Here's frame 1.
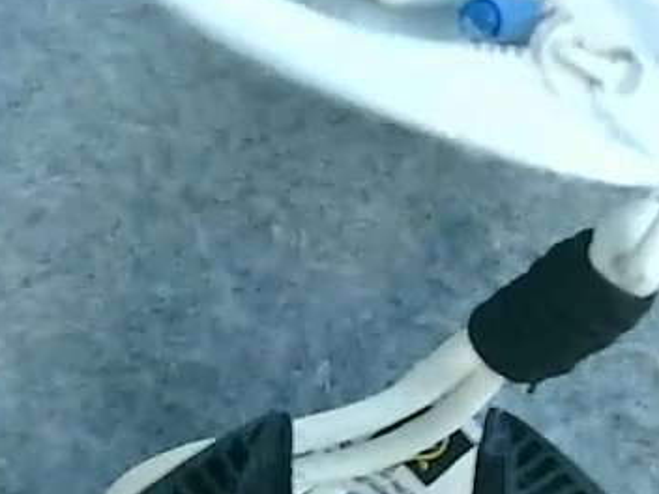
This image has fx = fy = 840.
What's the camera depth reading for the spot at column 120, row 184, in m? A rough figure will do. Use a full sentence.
The spot at column 120, row 184 sits 0.22m from the camera.

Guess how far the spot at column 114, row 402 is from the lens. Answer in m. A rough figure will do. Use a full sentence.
The distance from the camera to the spot at column 114, row 402 is 0.19m.

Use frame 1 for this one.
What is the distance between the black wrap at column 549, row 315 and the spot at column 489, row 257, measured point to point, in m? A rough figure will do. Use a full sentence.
The distance from the black wrap at column 549, row 315 to the spot at column 489, row 257 is 0.09m.

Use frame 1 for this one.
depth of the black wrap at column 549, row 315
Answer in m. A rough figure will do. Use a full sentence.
From the lens, the black wrap at column 549, row 315 is about 0.13m away.

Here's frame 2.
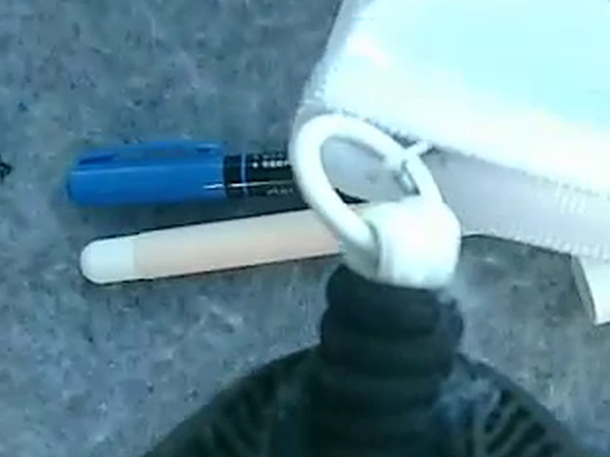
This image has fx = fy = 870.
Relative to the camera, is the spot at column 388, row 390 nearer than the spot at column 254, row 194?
Yes.

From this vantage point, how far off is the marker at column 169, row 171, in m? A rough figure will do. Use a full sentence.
Measured from the camera, the marker at column 169, row 171 is 0.23m away.

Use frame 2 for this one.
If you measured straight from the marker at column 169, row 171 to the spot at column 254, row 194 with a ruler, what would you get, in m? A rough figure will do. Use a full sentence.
The direct distance between the marker at column 169, row 171 and the spot at column 254, row 194 works out to 0.02m.

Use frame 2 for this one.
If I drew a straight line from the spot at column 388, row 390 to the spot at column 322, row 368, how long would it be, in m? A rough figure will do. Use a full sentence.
The spot at column 322, row 368 lies at a distance from the spot at column 388, row 390 of about 0.01m.

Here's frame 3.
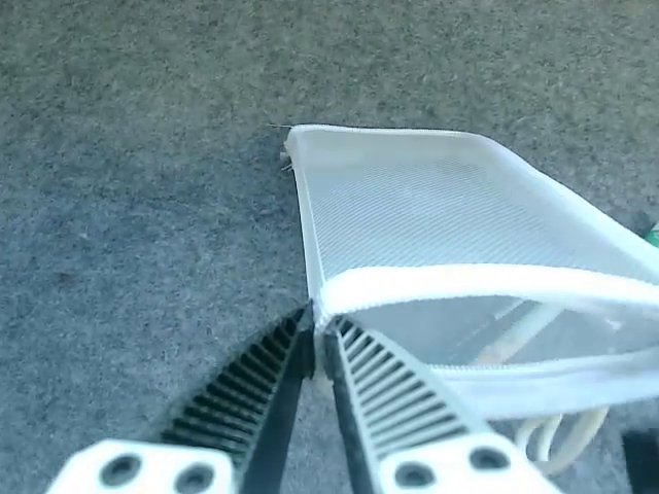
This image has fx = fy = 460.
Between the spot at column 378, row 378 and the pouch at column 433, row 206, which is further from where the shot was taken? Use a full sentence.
Between the pouch at column 433, row 206 and the spot at column 378, row 378, the object deeper in the scene is the pouch at column 433, row 206.

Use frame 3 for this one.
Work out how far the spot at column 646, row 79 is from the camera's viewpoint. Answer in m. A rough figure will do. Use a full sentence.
The depth of the spot at column 646, row 79 is 0.32m.

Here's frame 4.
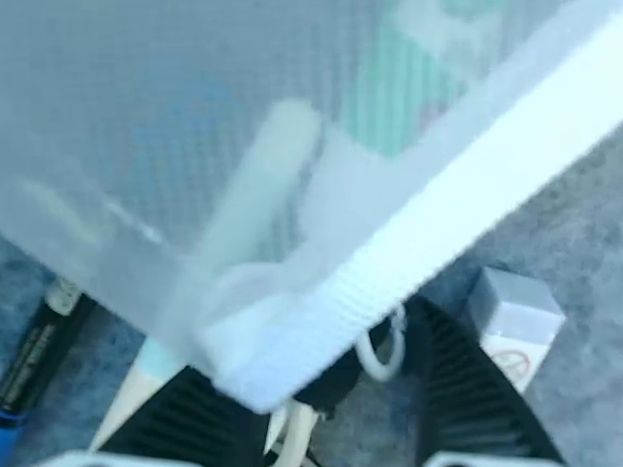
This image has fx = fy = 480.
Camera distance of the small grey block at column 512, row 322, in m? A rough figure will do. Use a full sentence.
The distance from the camera to the small grey block at column 512, row 322 is 0.10m.

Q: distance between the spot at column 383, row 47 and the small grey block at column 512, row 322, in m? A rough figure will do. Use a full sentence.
The small grey block at column 512, row 322 lies at a distance from the spot at column 383, row 47 of about 0.06m.

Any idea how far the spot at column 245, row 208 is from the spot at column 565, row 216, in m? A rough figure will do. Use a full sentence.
The spot at column 565, row 216 lies at a distance from the spot at column 245, row 208 of about 0.07m.

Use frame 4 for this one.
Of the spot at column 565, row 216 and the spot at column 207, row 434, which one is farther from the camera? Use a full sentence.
Of the spot at column 207, row 434 and the spot at column 565, row 216, the one with the larger depth is the spot at column 565, row 216.

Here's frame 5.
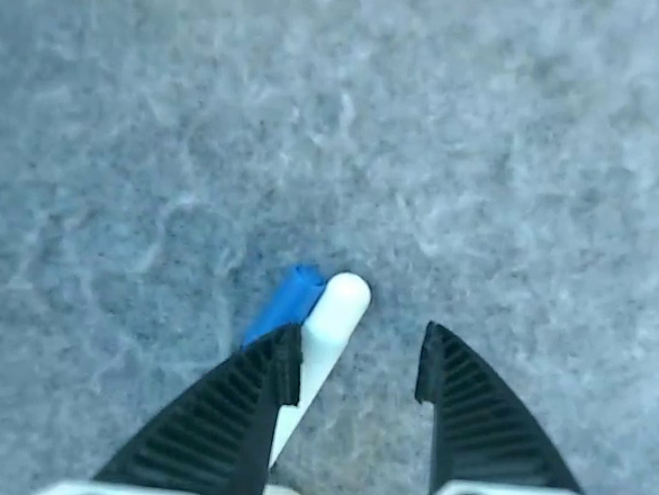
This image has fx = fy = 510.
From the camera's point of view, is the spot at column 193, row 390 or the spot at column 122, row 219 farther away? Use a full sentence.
Of the spot at column 122, row 219 and the spot at column 193, row 390, the one farther from the camera is the spot at column 122, row 219.

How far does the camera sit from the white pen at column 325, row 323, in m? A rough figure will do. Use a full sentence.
The white pen at column 325, row 323 appears at a camera distance of 0.12m.

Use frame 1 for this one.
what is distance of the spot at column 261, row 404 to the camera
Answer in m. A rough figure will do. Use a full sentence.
In camera coordinates, the spot at column 261, row 404 has a depth of 0.19m.

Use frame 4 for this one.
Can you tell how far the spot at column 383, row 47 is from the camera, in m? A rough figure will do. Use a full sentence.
Measured from the camera, the spot at column 383, row 47 is 0.09m away.

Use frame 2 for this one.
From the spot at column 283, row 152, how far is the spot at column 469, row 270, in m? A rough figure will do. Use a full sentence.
The real-world distance between the spot at column 283, row 152 and the spot at column 469, row 270 is approximately 0.06m.

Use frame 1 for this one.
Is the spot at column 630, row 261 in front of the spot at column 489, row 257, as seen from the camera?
Yes.

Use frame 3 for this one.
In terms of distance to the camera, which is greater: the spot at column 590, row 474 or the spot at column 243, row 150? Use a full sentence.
Between the spot at column 590, row 474 and the spot at column 243, row 150, the object deeper in the scene is the spot at column 243, row 150.

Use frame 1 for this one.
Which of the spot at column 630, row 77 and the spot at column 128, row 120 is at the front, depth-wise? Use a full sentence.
Out of the spot at column 630, row 77 and the spot at column 128, row 120, closest to the camera is the spot at column 630, row 77.

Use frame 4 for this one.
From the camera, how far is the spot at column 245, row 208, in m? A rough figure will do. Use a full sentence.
Along the camera's viewing axis, the spot at column 245, row 208 is 0.11m out.

